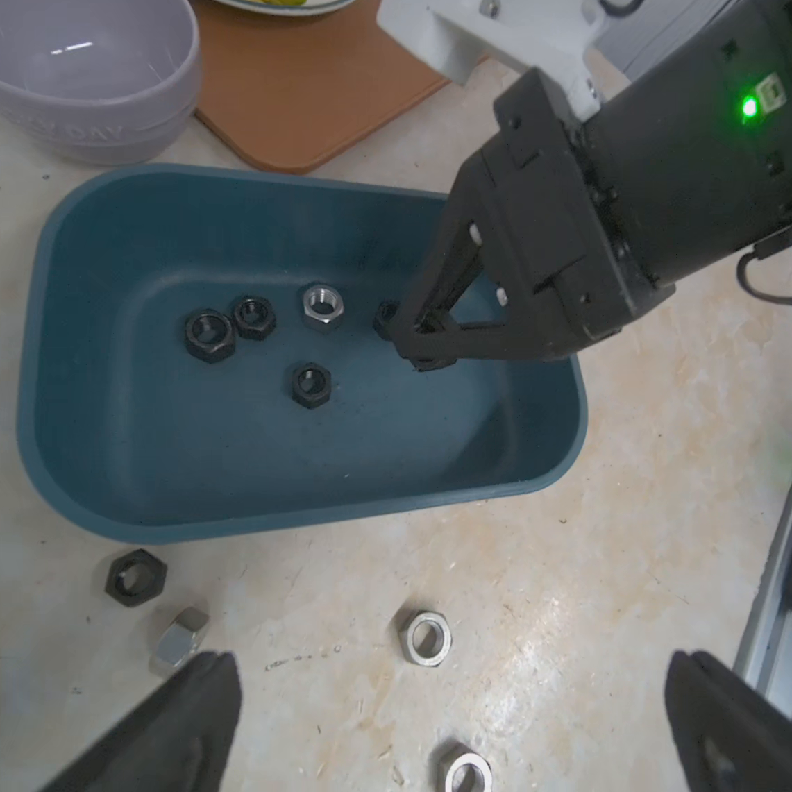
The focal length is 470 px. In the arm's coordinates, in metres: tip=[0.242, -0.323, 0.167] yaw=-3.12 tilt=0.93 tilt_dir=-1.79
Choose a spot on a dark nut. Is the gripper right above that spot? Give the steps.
Dark nut: at (253, 310)
Spot straight below the gripper: (341, 638)
Offset right in the picture ≈ -0.065 m
Offset up in the picture ≈ 0.158 m
Picture right, in the arm's axes = (cos(yaw), sin(yaw)) = (cos(-3.12), sin(-3.12)) = (-1.000, -0.022)
Picture up, in the arm's axes = (-sin(yaw), cos(yaw)) = (0.022, -1.000)
Move = offset right × picture right + offset up × picture up = -0.065 × (-1.000, -0.022) + 0.158 × (0.022, -1.000) = (0.068, -0.157) m
New position = tip + move = (0.242, -0.323) + (0.068, -0.157) = (0.310, -0.480) m
Length of the move = √(0.068² + (-0.157)²) = 0.171 m
Lined up (within 0.02 m)? 0.171 ≥ 0.02, so no
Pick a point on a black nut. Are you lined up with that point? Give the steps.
Black nut: at (138, 573)
Spot straight below the gripper: (341, 638)
Offset right in the picture ≈ -0.093 m
Offset up in the picture ≈ 0.026 m
Picture right, in the arm's axes = (cos(yaw), sin(yaw)) = (cos(-3.12), sin(-3.12)) = (-1.000, -0.022)
Picture up, in the arm's axes = (-sin(yaw), cos(yaw)) = (0.022, -1.000)
Move = offset right × picture right + offset up × picture up = -0.093 × (-1.000, -0.022) + 0.026 × (0.022, -1.000) = (0.094, -0.024) m
New position = tip + move = (0.242, -0.323) + (0.094, -0.024) = (0.336, -0.347) m
Length of the move = √(0.094² + (-0.024)²) = 0.097 m
Lined up (within 0.02 m)? 0.097 ≥ 0.02, so no
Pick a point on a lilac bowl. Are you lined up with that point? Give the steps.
Lilac bowl: at (73, 41)
Spot straight below the gripper: (341, 638)
Offset right in the picture ≈ -0.182 m
Offset up in the picture ≈ 0.291 m
Picture right, in the arm's axes = (cos(yaw), sin(yaw)) = (cos(-3.12), sin(-3.12)) = (-1.000, -0.022)
Picture up, in the arm's axes = (-sin(yaw), cos(yaw)) = (0.022, -1.000)
Move = offset right × picture right + offset up × picture up = -0.182 × (-1.000, -0.022) + 0.291 × (0.022, -1.000) = (0.188, -0.287) m
New position = tip + move = (0.242, -0.323) + (0.188, -0.287) = (0.430, -0.610) m
Length of the move = √(0.188² + (-0.287)²) = 0.343 m
Lined up (within 0.02 m)? 0.343 ≥ 0.02, so no
